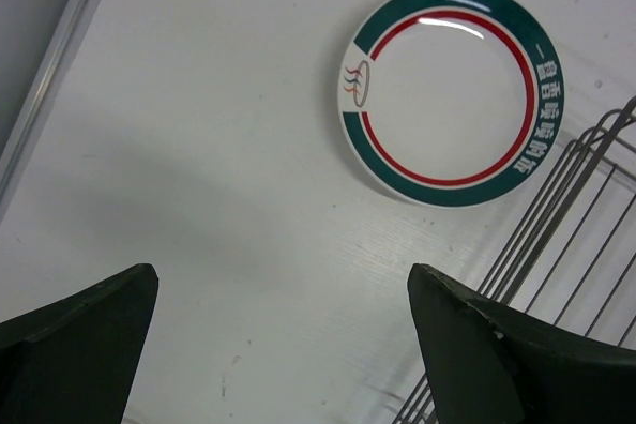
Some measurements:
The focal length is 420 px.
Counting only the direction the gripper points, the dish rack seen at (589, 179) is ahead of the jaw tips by 0.201 m.
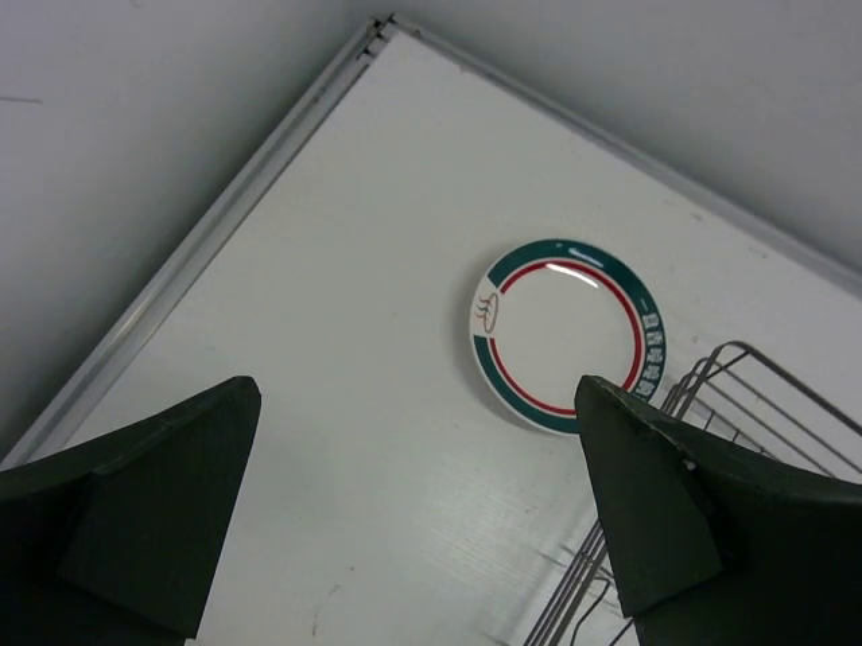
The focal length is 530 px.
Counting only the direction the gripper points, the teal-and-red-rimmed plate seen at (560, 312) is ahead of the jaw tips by 0.266 m.
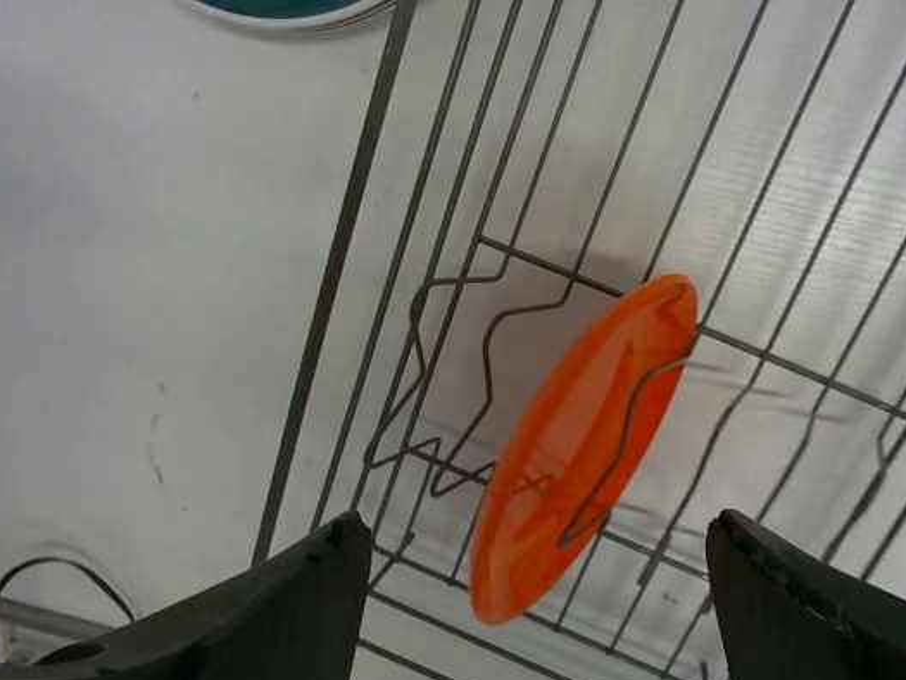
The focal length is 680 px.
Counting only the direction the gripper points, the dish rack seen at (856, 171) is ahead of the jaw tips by 0.181 m.
